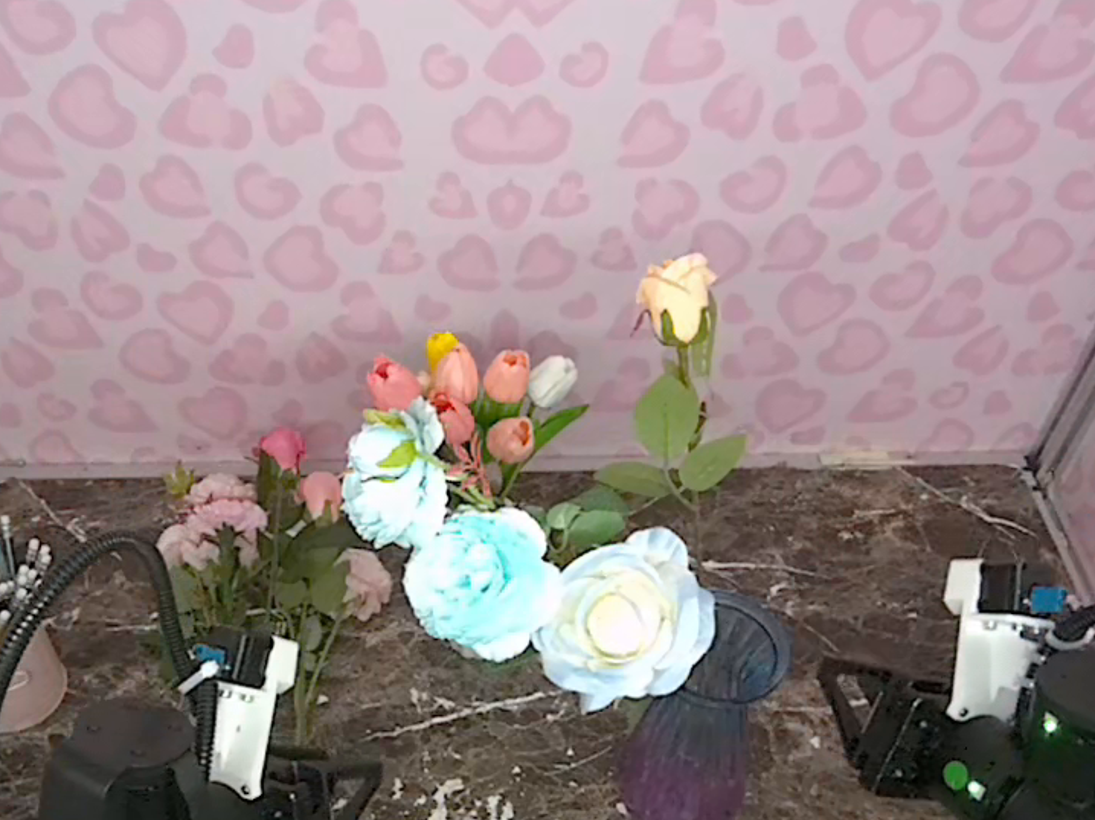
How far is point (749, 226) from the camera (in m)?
1.064
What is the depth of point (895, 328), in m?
1.148
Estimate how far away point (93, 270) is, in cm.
108.4
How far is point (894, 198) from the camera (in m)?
1.031
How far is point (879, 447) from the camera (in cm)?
127.3
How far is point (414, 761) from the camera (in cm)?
101.0
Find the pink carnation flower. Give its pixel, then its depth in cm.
(224, 502), 107.9 cm
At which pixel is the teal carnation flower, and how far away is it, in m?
(484, 576), 0.554 m
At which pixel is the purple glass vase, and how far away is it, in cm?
(691, 803), 95.7 cm
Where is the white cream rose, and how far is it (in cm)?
(624, 624), 55.3 cm
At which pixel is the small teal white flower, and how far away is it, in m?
(395, 479), 0.524 m
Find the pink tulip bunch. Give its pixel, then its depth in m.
(494, 416), 0.833 m
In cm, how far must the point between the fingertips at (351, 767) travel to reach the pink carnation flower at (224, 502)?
42.6
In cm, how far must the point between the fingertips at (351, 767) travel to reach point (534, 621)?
21.4
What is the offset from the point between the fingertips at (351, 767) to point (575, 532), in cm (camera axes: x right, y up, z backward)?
12.9, 14.6, 12.0
